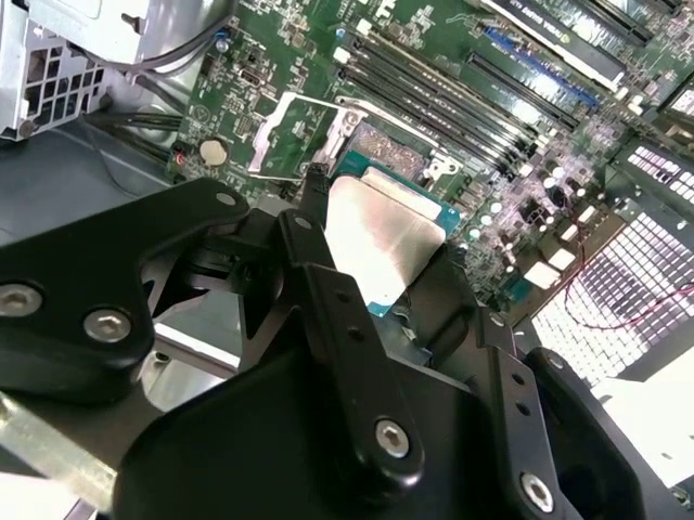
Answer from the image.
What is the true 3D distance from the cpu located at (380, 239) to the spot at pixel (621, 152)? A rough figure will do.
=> Approximately 25 centimeters.
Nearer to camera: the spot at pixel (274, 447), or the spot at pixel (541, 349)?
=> The spot at pixel (274, 447).
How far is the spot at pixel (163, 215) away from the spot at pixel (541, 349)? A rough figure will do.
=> Approximately 10 centimeters.
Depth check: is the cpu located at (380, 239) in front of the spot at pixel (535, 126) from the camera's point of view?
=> Yes.
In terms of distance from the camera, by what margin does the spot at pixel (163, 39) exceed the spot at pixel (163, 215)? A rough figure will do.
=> Approximately 20 centimeters.
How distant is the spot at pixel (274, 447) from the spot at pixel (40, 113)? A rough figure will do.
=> Approximately 29 centimeters.
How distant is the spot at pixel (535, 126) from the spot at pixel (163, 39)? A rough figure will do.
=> Approximately 26 centimeters.
